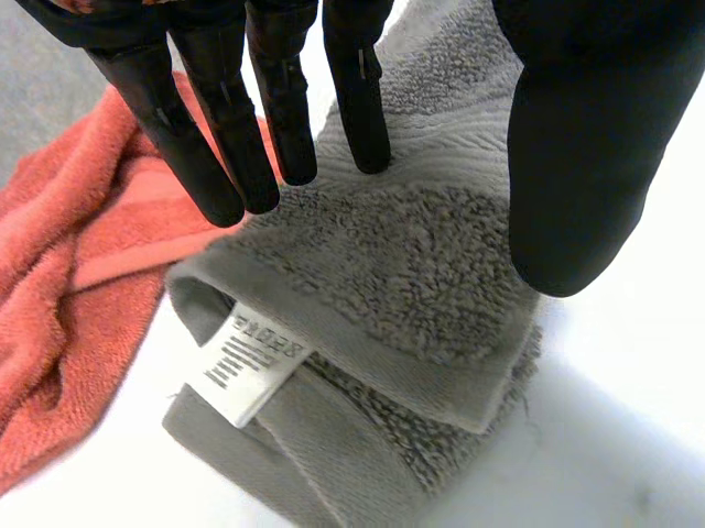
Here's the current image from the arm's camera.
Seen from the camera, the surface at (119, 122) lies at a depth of 0.260 metres.
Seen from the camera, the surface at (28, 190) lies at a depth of 0.266 metres.
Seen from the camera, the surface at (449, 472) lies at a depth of 0.111 metres.
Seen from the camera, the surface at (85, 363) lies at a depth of 0.202 metres.
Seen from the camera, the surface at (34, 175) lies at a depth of 0.269 metres.
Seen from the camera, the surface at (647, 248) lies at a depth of 0.124 metres.
